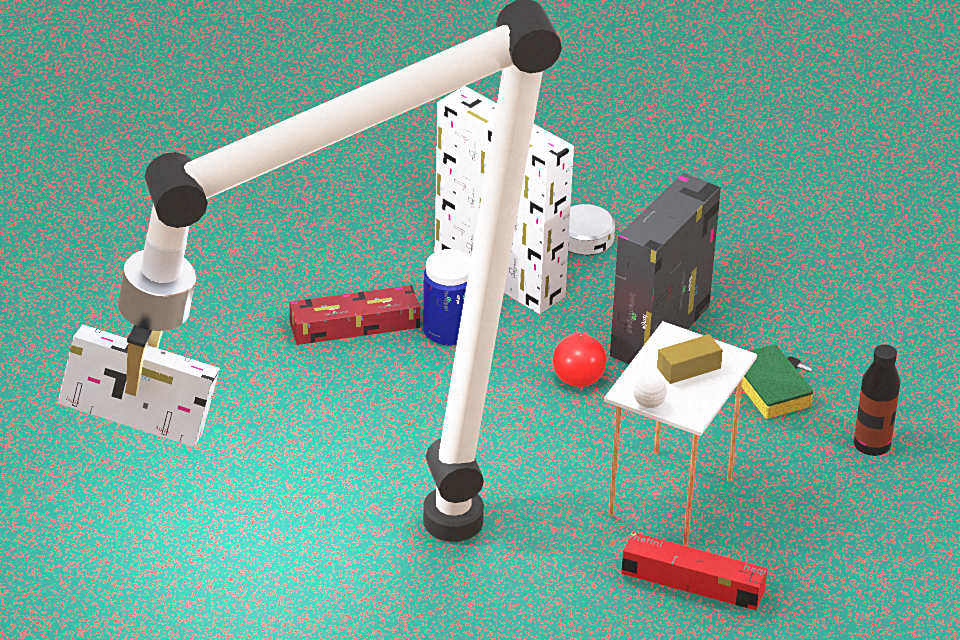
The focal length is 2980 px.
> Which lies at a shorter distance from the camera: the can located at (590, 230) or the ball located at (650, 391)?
The ball is closer.
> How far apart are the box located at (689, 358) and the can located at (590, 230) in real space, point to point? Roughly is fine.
Best guess: 0.6 meters.
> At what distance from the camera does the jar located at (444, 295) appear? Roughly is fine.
Depth: 4.1 meters.
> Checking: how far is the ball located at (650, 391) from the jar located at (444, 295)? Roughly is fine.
Close to 0.5 meters.
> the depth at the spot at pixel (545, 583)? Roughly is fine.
Its depth is about 3.8 meters.
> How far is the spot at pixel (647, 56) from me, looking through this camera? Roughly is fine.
It's roughly 4.7 meters from the lens.
